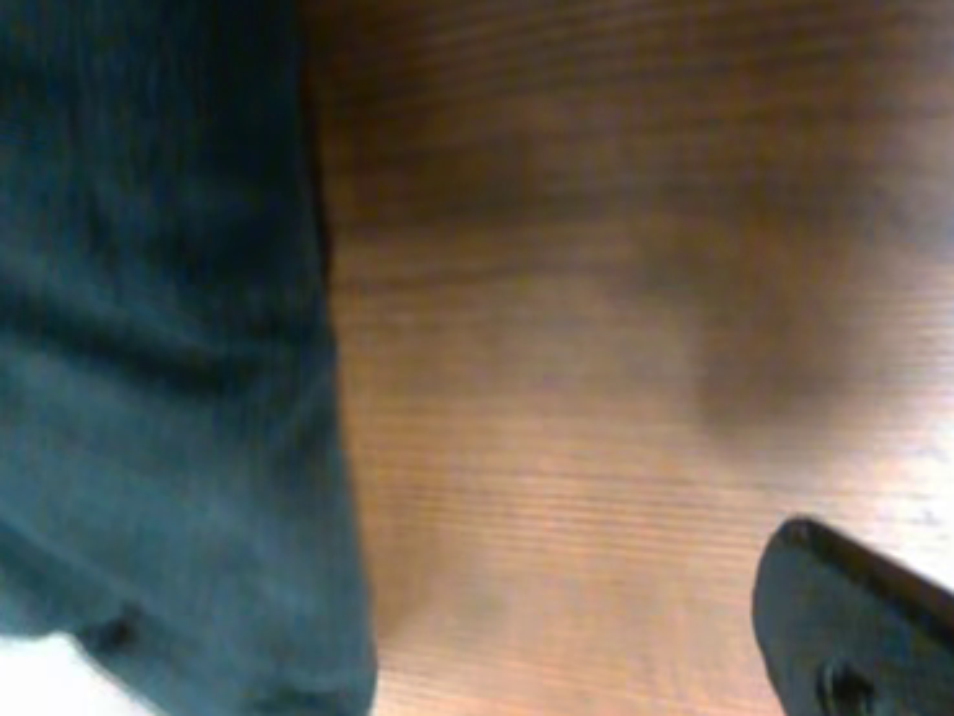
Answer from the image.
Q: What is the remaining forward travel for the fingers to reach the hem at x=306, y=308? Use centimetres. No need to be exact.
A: 4
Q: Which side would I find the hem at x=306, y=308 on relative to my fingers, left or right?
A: left
